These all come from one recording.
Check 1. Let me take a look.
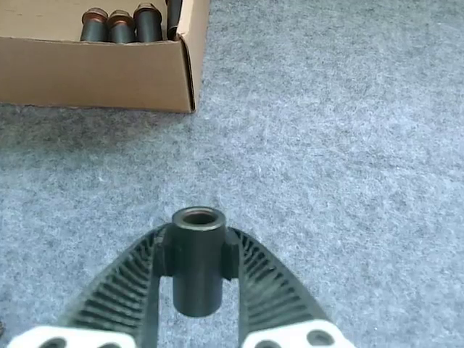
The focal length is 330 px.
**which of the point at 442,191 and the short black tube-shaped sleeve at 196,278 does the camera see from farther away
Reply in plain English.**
That's the point at 442,191.

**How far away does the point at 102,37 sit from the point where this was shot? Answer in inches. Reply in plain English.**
8.8 inches or so.

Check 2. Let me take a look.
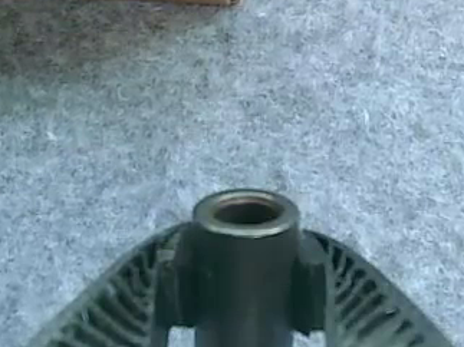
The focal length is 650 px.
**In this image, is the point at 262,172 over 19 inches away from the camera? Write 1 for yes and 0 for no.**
0

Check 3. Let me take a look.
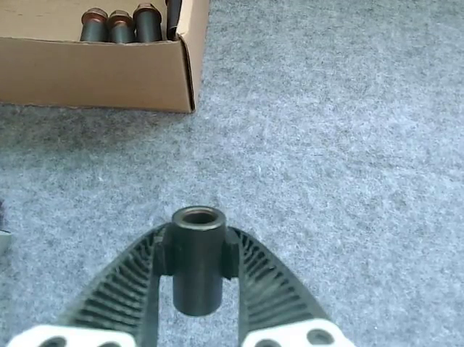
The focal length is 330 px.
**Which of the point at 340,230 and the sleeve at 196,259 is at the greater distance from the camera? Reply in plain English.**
Looks like the point at 340,230.

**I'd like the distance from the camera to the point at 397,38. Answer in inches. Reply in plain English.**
Looks like 9.5 inches.

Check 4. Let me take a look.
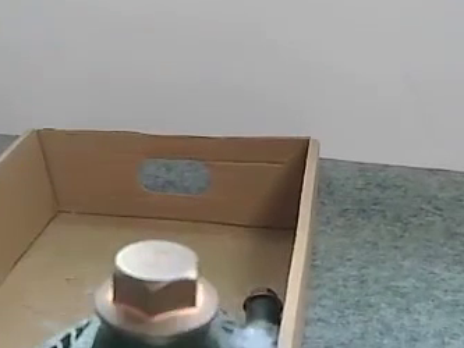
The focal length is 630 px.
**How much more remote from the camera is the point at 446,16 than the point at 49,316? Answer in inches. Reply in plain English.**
Just about 2.2 inches.

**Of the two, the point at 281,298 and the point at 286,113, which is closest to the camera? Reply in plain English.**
The point at 281,298, it seems.

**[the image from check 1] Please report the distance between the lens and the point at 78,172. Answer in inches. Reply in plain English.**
8.2 inches from the camera.

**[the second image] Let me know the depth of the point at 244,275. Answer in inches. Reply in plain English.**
Estimated at 4.4 inches.

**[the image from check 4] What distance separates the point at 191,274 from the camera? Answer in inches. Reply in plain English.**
Estimated at 4.0 inches.

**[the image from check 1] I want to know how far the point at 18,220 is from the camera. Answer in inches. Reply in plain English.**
Close to 7.7 inches.

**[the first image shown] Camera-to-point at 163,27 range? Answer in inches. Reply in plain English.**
The point at 163,27 sits about 9.4 inches away.

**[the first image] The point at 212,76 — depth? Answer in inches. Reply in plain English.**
Around 9.0 inches.

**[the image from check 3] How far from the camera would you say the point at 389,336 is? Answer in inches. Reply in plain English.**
Roughly 6.6 inches.

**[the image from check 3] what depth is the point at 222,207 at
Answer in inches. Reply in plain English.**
Estimated at 7.7 inches.

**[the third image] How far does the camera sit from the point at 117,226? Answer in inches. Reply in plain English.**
Maybe 7.7 inches.

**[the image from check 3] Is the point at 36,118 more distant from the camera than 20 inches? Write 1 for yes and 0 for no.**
0

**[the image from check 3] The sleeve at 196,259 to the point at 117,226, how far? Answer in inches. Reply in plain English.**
About 4.0 inches.

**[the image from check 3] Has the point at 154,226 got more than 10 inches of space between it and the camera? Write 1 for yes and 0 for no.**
0

